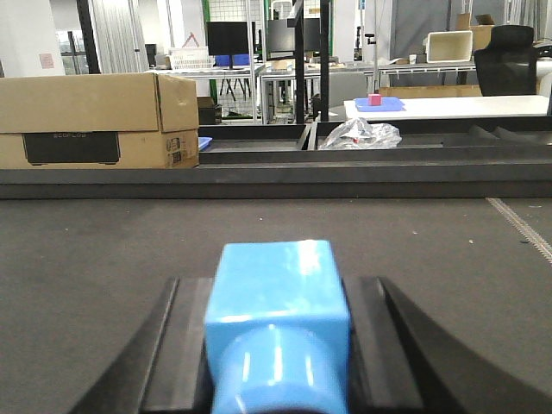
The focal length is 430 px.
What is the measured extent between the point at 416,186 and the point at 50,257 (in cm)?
73.6

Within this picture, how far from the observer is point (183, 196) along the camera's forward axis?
3.313ft

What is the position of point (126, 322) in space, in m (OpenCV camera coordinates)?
(-0.205, 0.177, 0.589)

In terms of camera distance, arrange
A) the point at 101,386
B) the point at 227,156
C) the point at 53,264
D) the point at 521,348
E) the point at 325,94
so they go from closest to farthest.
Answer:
1. the point at 101,386
2. the point at 521,348
3. the point at 53,264
4. the point at 227,156
5. the point at 325,94

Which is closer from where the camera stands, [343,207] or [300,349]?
[300,349]

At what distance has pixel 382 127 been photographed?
5.352 feet

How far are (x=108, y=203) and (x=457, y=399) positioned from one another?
1.038m

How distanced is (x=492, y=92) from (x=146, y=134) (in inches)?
89.32

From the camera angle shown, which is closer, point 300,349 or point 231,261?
point 300,349

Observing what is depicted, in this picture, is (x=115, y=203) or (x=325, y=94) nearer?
(x=115, y=203)

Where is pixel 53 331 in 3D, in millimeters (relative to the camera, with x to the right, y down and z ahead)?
(-299, 186, 578)

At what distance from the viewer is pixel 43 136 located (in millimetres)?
1025

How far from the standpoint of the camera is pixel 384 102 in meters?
2.224

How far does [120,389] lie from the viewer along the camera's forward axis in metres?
0.077

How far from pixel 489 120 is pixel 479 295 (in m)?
1.386

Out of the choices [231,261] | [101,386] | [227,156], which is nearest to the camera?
[101,386]

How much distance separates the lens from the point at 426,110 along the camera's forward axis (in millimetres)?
2065

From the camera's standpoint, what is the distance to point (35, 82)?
98.9 centimetres

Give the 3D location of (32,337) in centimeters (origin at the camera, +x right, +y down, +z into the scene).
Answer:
(-32.1, 19.1, 56.9)

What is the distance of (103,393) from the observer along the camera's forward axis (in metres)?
0.075

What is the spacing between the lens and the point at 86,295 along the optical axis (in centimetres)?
65.5

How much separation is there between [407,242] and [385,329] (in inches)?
27.34

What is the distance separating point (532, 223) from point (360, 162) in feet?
1.543
